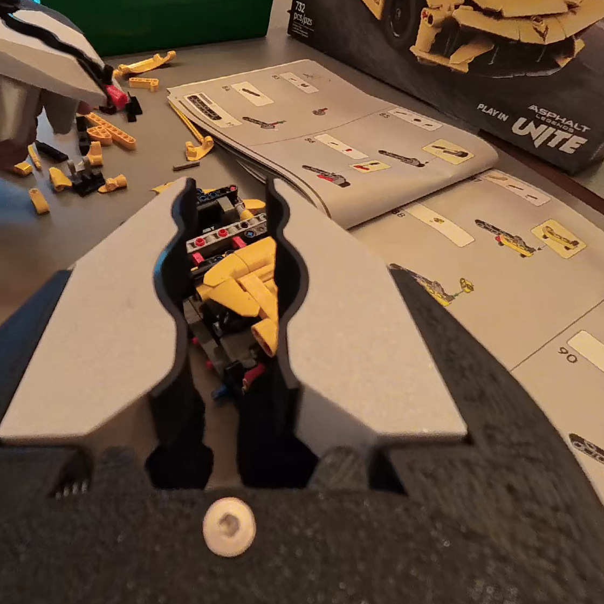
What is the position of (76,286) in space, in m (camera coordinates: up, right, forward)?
(0.003, -0.047, 0.084)

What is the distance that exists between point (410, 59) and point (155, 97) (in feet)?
0.895

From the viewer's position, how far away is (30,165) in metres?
0.313

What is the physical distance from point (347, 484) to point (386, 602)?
0.013m

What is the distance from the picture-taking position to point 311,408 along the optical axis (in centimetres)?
7.4

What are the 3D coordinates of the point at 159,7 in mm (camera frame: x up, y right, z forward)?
(339, -163, 430)

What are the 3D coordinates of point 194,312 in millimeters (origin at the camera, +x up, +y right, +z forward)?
(-4, -63, 246)

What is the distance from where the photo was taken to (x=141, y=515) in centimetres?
5.3

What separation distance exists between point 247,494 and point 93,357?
0.036 m

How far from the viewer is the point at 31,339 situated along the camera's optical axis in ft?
0.241

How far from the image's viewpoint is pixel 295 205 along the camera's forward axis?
0.379 ft

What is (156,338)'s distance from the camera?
7.7cm

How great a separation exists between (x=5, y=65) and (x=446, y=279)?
0.277 meters

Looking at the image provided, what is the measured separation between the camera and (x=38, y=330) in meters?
0.075

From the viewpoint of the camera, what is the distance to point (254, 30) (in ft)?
1.699

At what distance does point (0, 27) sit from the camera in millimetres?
176
